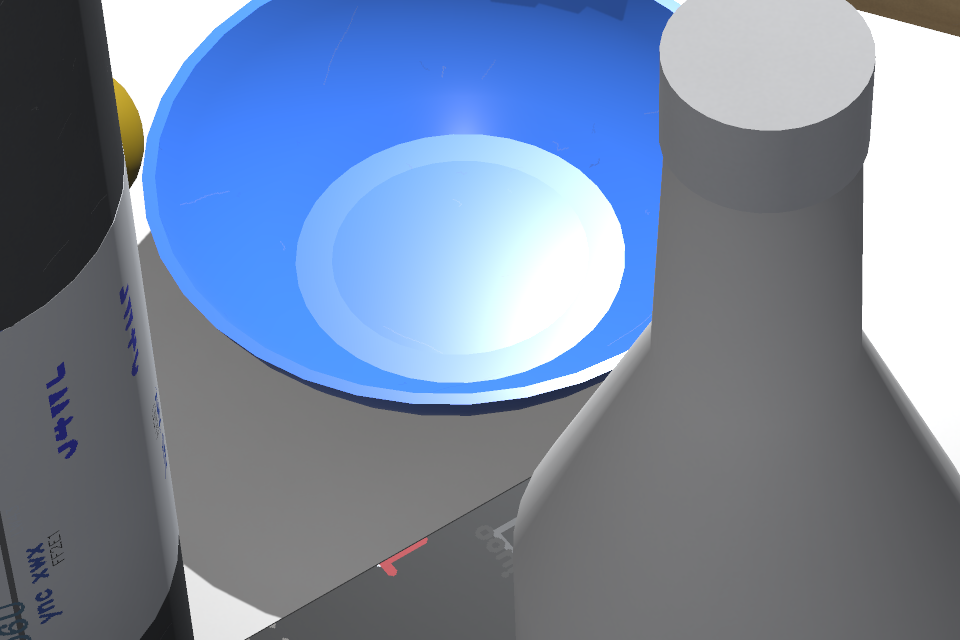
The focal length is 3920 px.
sensor-to-surface at column 383, row 216 distance - 92.4 centimetres
sensor-to-bowl at column 418, row 193 distance - 92.8 centimetres
sensor-to-surface at column 584, row 593 distance - 61.1 centimetres
sensor-to-surface at column 874, row 198 distance - 92.8 centimetres
sensor-to-surface at column 614, row 310 distance - 90.1 centimetres
